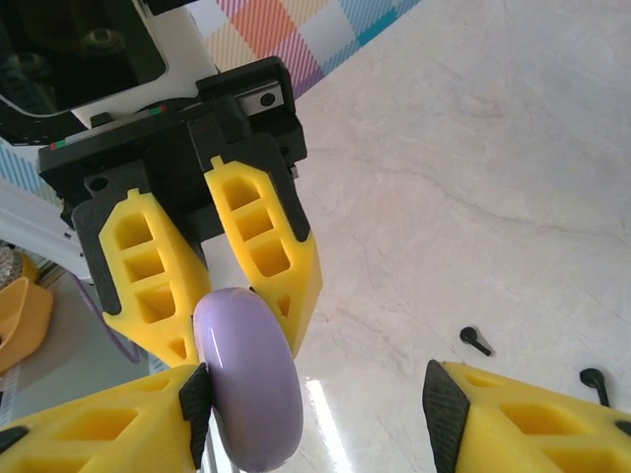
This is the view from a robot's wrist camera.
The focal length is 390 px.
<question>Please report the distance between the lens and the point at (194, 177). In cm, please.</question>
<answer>15.1 centimetres or so.</answer>
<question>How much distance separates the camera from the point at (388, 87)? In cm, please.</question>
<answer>I'd estimate 60.8 centimetres.</answer>
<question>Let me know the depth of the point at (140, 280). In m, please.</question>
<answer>0.115 metres from the camera.</answer>
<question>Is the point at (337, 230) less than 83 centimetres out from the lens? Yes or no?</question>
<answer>yes</answer>
